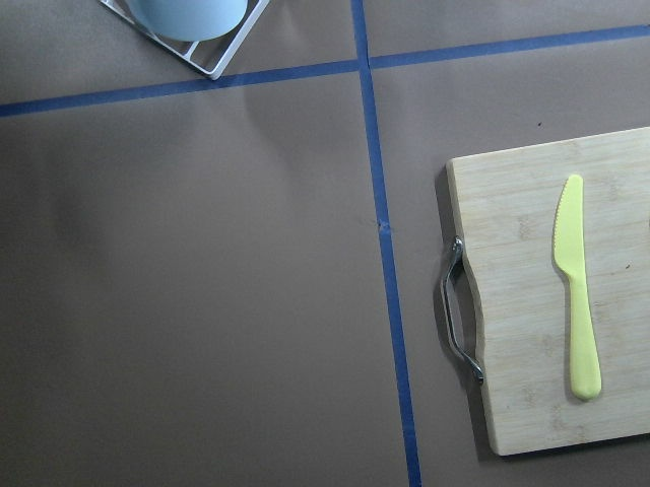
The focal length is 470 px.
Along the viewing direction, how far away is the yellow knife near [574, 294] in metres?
0.367 m
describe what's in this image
A brown surface marked with blue tape lines, with a yellow-green plastic knife on a light wooden cutting board at right and a light blue rounded item on a white rack at the top.
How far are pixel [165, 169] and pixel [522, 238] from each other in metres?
0.293 m
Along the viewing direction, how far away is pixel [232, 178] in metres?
0.390 m
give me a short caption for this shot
Tabletop with cutting board and blue tape lines
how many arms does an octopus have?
An octopus has eight arms.
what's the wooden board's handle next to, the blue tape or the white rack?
the blue tape
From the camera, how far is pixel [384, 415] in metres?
0.384 m
